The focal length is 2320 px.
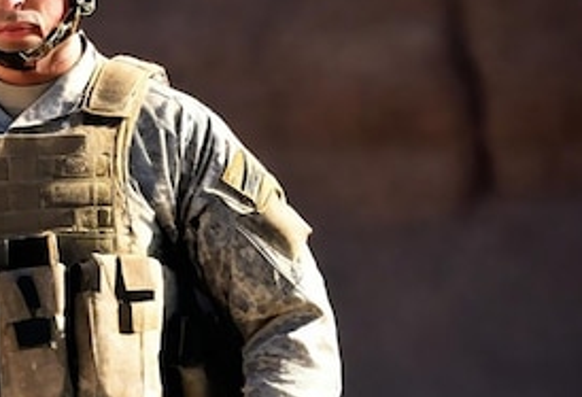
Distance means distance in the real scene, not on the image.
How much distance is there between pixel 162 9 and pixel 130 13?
275 mm

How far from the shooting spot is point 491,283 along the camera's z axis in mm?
18934

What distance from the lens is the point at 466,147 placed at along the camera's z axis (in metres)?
19.5

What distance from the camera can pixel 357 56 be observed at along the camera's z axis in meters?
19.4

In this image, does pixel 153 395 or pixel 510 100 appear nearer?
pixel 153 395

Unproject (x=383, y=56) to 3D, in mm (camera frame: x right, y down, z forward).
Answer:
(772, -1190, 19434)

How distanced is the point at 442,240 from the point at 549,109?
1489 mm

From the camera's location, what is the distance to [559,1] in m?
20.1

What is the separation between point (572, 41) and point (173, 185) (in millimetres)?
15772

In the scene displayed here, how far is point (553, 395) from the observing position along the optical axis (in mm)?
18221

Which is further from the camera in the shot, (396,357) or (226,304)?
(396,357)

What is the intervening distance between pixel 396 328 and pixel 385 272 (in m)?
0.51

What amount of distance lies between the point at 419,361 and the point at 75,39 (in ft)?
46.7

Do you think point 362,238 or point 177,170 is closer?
point 177,170

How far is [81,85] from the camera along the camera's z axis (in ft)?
14.8

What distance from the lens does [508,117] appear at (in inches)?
767

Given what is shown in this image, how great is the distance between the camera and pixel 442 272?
19.0 m

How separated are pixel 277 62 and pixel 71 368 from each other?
15195 mm

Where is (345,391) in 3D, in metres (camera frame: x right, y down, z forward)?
(0.43, 1.53, 18.42)

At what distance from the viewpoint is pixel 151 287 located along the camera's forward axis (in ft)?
14.0

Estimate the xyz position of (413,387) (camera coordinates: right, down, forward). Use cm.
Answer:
(97, 150, 1843)
